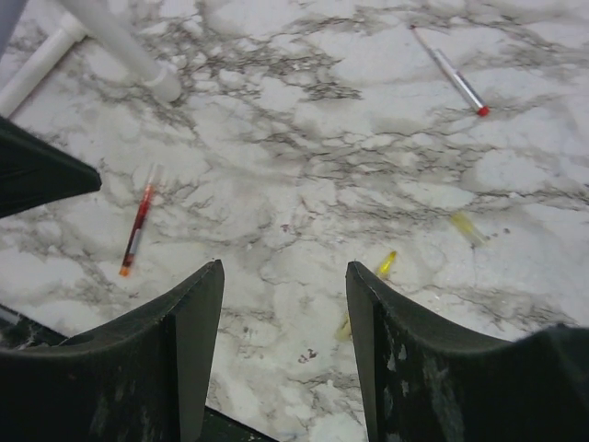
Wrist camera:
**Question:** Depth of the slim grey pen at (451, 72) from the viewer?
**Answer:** Looks like 38.7 cm.

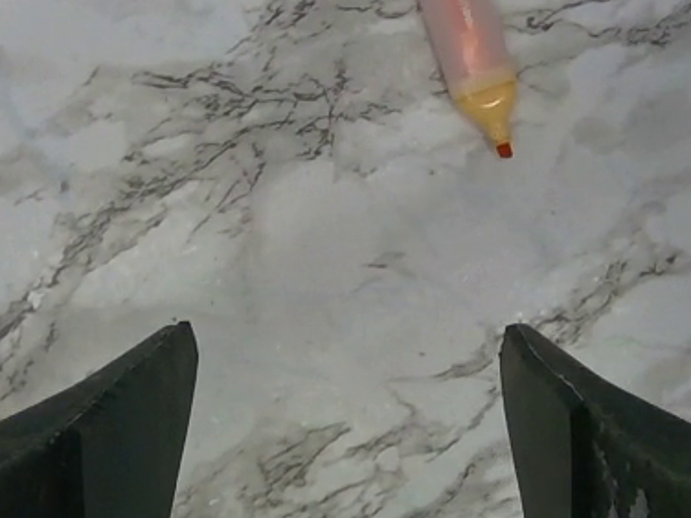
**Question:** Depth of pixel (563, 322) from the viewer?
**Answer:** Looks like 27.2 cm.

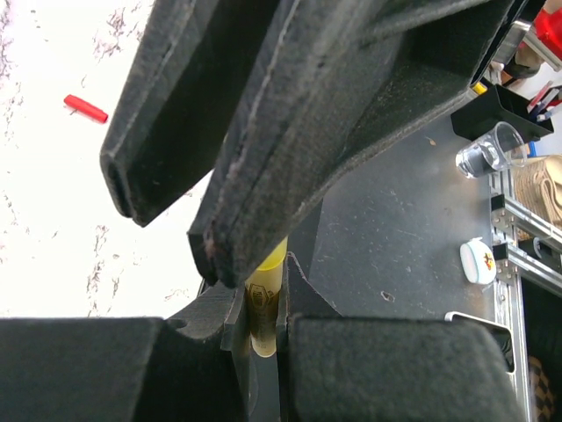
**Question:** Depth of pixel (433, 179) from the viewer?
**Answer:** Looks like 62.9 cm.

